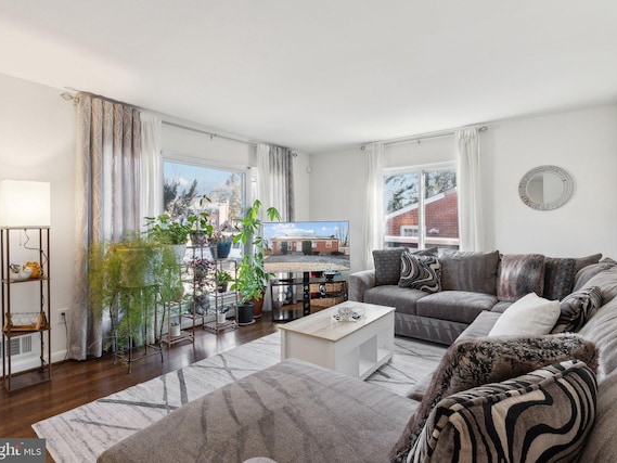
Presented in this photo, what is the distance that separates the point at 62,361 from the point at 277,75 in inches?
127

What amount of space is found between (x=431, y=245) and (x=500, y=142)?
1586 millimetres

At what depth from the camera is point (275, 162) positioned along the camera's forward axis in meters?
5.28

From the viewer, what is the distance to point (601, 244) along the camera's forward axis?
3626 mm

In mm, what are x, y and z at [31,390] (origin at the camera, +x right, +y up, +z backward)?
(-2105, -1218, -2659)

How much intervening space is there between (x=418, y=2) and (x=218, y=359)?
10.4 ft

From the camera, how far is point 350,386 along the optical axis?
156cm

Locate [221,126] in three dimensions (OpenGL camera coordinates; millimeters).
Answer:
(-1090, 1330, -4342)

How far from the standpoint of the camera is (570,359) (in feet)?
2.82

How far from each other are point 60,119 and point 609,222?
5643 millimetres

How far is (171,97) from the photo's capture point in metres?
3.34

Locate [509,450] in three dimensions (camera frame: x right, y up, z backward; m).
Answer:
(0.35, -0.38, -0.58)

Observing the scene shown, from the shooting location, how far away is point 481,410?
1.97 ft

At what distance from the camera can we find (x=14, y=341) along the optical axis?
2984mm

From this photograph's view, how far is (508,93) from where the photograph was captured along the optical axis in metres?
3.21

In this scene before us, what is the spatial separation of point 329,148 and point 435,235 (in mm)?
2167

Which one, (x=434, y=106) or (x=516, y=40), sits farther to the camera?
(x=434, y=106)

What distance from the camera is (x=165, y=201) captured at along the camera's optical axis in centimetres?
416

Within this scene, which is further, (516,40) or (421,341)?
(421,341)

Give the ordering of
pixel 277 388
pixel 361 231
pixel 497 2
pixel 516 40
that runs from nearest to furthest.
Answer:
pixel 277 388 → pixel 497 2 → pixel 516 40 → pixel 361 231

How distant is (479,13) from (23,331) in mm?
3955

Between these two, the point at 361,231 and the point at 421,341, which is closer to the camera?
the point at 421,341

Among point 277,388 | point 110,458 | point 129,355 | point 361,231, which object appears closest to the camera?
point 110,458
